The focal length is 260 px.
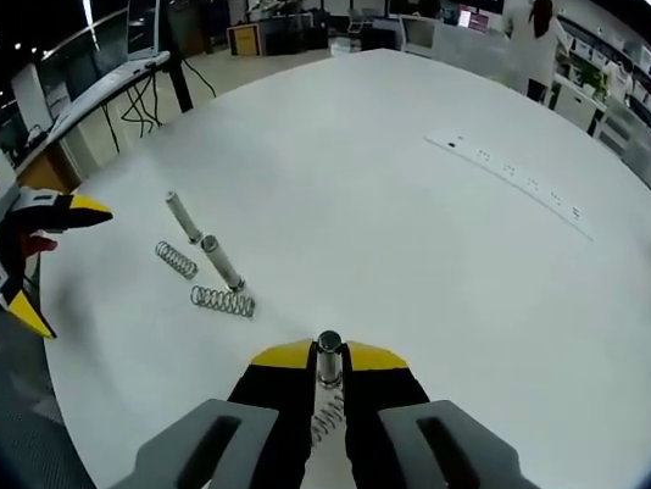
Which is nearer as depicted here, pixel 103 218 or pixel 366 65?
pixel 103 218

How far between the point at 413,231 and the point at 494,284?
3.58 inches

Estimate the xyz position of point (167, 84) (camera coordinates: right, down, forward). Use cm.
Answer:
(-275.2, -272.9, 321.5)

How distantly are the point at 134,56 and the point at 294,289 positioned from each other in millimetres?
645

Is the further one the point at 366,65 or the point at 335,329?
the point at 366,65

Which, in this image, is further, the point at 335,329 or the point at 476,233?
the point at 476,233

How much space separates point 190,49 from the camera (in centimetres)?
402.1

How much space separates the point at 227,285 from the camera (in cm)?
20.1

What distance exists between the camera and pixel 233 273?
7.28 inches

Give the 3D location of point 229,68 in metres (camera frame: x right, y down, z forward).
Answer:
(-1.639, -2.968, 3.431)

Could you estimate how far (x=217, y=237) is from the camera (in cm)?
23.4

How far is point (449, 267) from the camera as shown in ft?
0.67

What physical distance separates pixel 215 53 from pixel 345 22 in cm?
307.0

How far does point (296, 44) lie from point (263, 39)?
2.106 ft

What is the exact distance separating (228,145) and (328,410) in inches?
13.71

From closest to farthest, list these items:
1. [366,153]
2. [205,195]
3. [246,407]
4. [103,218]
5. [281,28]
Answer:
[246,407] < [103,218] < [205,195] < [366,153] < [281,28]

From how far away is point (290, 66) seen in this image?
3123mm

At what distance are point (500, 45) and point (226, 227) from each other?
1.20 m

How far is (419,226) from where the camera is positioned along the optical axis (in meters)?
0.23

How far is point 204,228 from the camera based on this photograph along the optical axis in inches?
9.50

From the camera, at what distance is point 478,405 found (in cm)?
13.3

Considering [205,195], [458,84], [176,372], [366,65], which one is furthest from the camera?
[366,65]

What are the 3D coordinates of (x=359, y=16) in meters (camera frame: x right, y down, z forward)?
(0.720, -4.771, 3.814)
